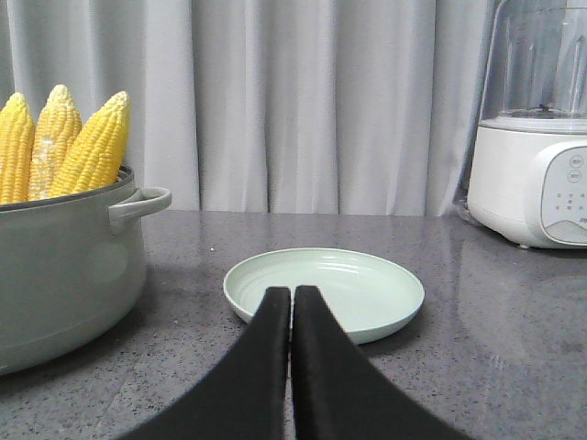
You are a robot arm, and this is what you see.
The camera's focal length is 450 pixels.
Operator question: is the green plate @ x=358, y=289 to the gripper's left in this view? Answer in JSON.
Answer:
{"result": false}
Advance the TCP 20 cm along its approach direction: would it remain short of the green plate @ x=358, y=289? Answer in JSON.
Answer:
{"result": true}
